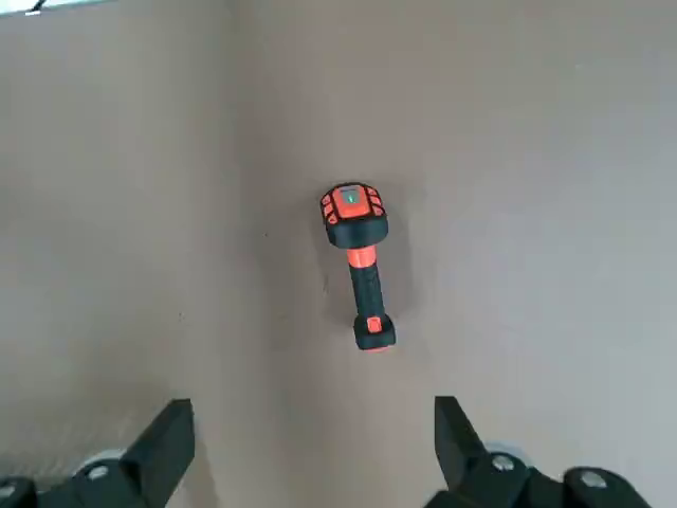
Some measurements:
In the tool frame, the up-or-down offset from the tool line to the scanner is 0.015 meters up.
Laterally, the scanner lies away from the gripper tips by 0.029 meters right.
